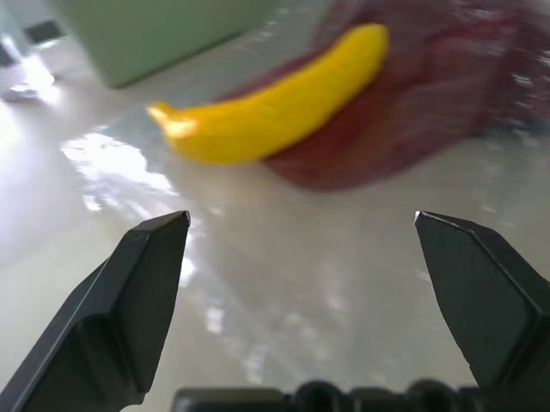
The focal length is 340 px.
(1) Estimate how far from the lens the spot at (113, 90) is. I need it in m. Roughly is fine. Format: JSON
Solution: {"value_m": 0.28}
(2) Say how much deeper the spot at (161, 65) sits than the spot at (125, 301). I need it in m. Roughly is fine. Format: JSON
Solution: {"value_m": 0.23}
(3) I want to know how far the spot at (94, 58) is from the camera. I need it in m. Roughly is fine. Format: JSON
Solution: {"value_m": 0.27}
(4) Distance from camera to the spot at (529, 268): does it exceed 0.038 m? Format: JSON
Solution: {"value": true}
